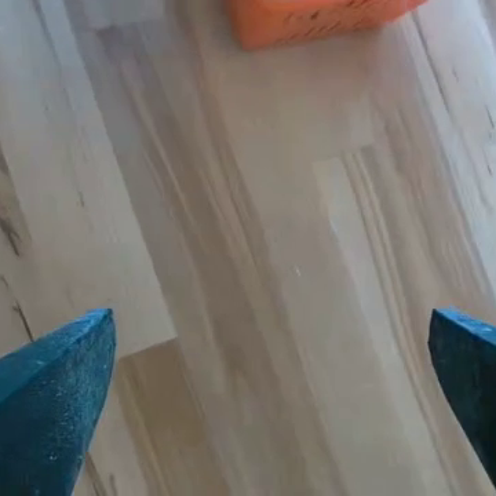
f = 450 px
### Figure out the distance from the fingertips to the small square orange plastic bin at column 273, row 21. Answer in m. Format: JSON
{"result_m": 0.152}

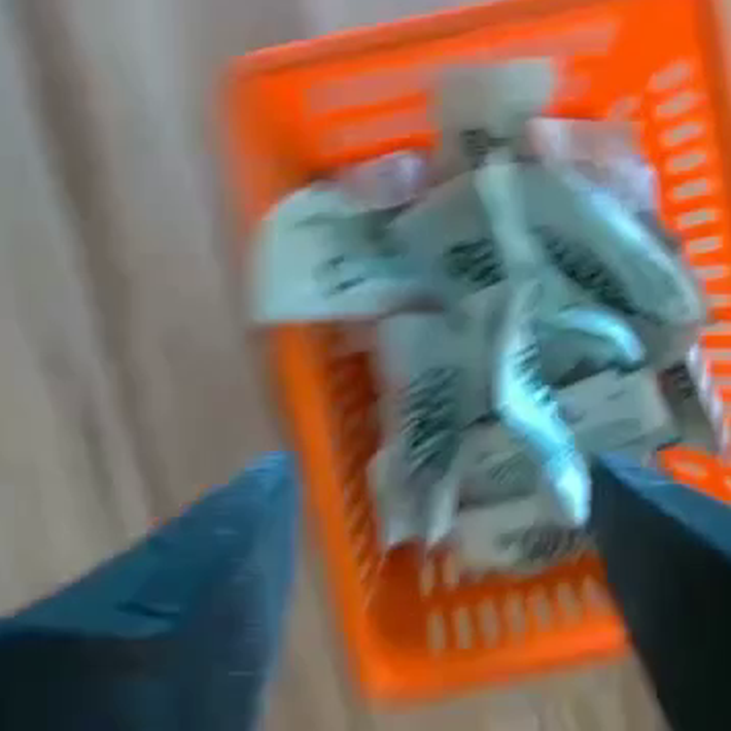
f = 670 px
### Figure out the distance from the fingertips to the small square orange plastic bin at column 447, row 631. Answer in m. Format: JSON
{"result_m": 0.077}

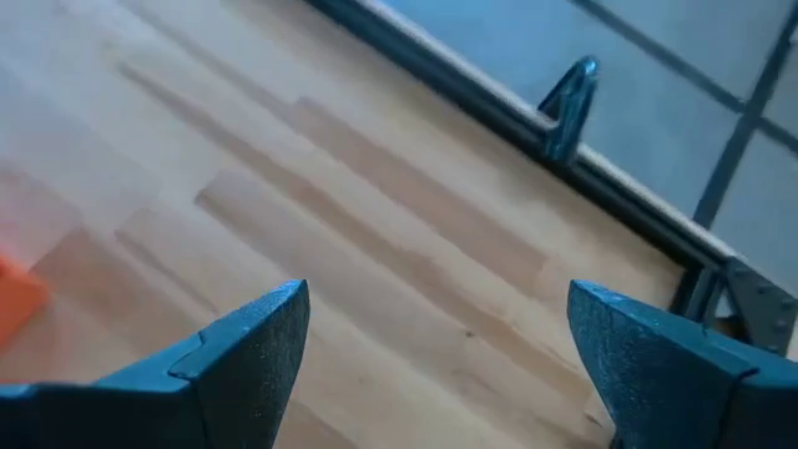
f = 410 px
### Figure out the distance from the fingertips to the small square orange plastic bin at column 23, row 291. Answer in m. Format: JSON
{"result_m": 0.242}

